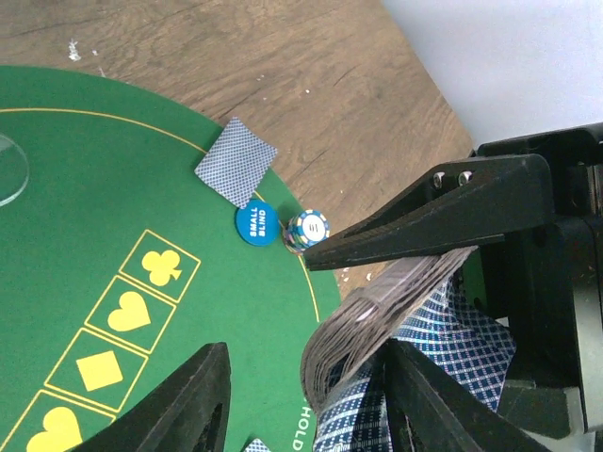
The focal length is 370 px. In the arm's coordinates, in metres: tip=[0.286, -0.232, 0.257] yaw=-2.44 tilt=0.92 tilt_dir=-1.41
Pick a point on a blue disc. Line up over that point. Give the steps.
Blue disc: at (258, 228)
Where the gripper would land: (307, 363)
Offset right in the picture: about 0.102 m (as if seen from straight overhead; perspective puts the point's pixel left of the landing spot)
Offset up in the picture: about 0.122 m
Picture right, in the arm's axes = (cos(yaw), sin(yaw)) = (cos(-2.44), sin(-2.44)) = (-0.764, -0.645)
Picture up, in the arm's axes = (-sin(yaw), cos(yaw)) = (0.645, -0.764)
Move = offset right * picture right + offset up * picture up = 0.102 * (-0.764, -0.645) + 0.122 * (0.645, -0.764) = (0.001, -0.159) m
Goal = tip + move = (0.286, -0.232) + (0.001, -0.159) = (0.287, -0.391) m
Length of the move = sqrt(0.001^2 + (-0.159)^2) = 0.159 m
Lined up to begin with (within 0.02 m)? 0.159 >= 0.02, so no
